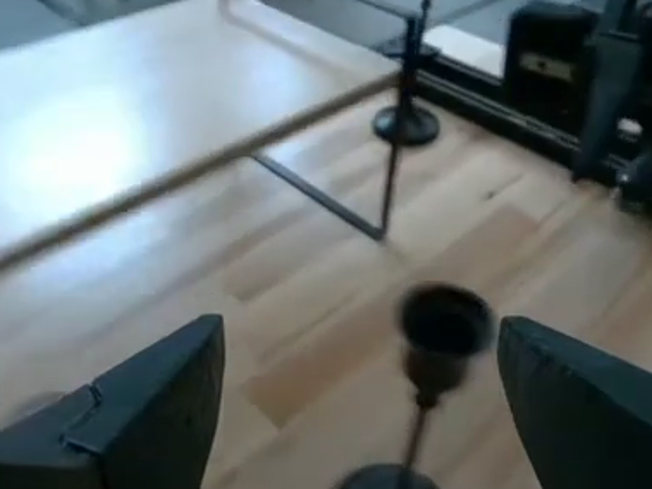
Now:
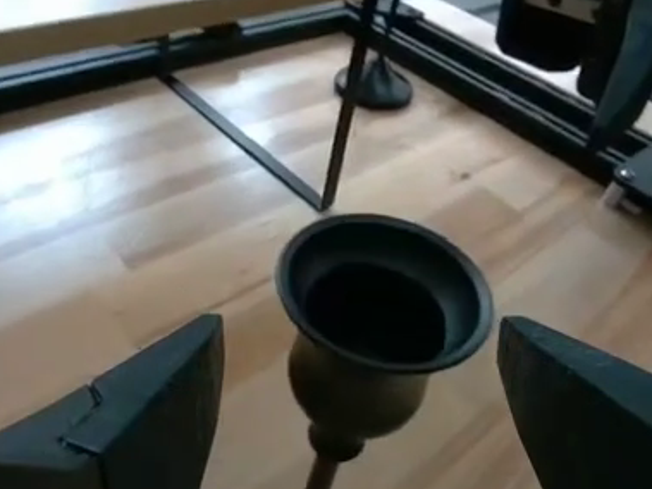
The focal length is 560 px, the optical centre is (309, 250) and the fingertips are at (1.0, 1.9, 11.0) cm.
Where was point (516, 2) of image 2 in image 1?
[514, 67]
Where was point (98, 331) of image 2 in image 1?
[230, 353]
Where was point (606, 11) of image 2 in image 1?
[579, 74]
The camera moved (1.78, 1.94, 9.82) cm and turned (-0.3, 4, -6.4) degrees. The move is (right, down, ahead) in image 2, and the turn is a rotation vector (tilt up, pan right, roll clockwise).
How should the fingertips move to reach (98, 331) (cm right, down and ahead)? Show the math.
Same point in image 1: (230, 353)
Lens distortion: small
Corrected for the turn = (230, 353) rotated by (0.3, -4, 6.4) degrees = (179, 340)
Parallax in x = 179 − 98 = 81 px
Pixels from centre = 179 − 309 = -130 px
Depth = (focal length × move right − pixels from centre × move ahead) ÷ parallax = (560 × 1.78 − (-130) × 9.82) ÷ 81 = (996.8 − (-1276.6)) ÷ 81 = 2273.4 ÷ 81 = 28.1 cm
Right of the camera = (x − centre x) × depth ÷ focal length = (98 − 309) × 28.1 ÷ 560 = -10.6 cm
Down from the camera = (y − centre y) × depth ÷ focal length = (331 − 250) × 28.1 ÷ 560 = 4.1 cm
From the fingertips = (right, down, depth) − fingertips = (-10.6, 4.1, 28.1) − (1.0, 1.9, 11.0) = (-11.6, 2.2, 17.1) cm
Would the fingertips close on that exact spot? no
